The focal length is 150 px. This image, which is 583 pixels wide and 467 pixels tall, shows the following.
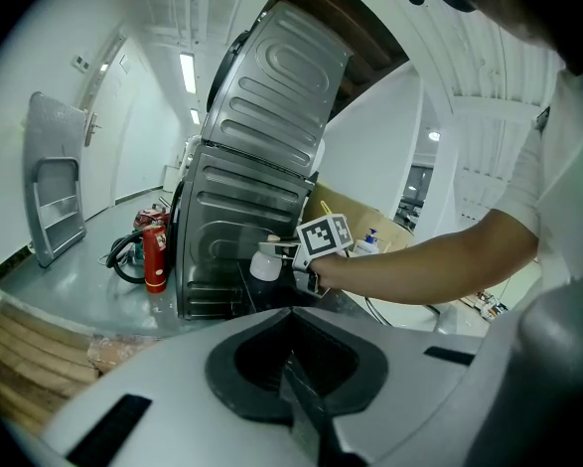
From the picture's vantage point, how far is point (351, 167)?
147.5 centimetres

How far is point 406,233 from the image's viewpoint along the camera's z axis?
0.803m

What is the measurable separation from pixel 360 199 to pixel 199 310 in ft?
4.985

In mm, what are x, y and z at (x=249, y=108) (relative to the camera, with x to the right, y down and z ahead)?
(-151, -464, 455)

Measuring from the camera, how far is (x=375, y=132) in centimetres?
124.6

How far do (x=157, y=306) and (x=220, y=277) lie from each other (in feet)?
1.584

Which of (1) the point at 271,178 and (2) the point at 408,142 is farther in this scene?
(2) the point at 408,142

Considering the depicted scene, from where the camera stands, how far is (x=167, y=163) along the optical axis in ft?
9.201

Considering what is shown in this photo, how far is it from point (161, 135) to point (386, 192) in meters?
3.864

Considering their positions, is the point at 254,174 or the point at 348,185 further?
the point at 348,185

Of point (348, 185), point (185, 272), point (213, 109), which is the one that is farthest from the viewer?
point (348, 185)

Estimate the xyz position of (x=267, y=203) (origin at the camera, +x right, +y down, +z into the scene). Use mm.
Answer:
(-102, -132, 637)

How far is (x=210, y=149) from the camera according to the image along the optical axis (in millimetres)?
452

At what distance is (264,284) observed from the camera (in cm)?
33.9

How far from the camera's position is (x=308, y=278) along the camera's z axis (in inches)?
11.50

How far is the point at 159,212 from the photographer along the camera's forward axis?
0.826 m

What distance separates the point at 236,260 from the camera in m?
0.666

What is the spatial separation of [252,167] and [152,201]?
2.943 meters

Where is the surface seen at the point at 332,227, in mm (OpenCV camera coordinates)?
(68, -11, 245)

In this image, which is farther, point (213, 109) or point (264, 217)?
point (264, 217)

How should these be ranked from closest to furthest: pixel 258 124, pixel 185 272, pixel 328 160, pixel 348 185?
1. pixel 258 124
2. pixel 185 272
3. pixel 348 185
4. pixel 328 160

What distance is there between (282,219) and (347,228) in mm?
451

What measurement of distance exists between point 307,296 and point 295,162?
54.4 cm
